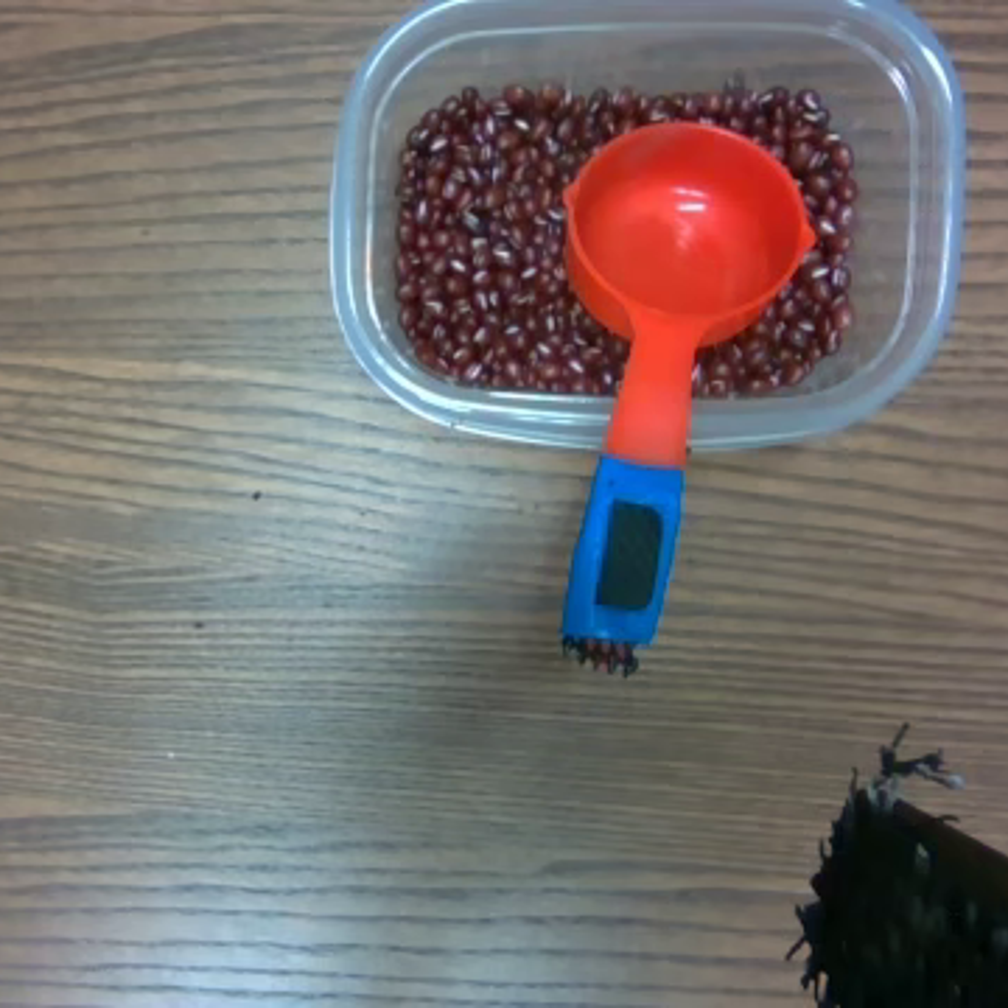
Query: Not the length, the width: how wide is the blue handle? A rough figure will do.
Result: approx. 24 millimetres
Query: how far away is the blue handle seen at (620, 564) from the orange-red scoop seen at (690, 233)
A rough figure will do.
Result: approx. 112 millimetres
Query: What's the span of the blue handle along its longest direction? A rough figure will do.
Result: approx. 43 millimetres
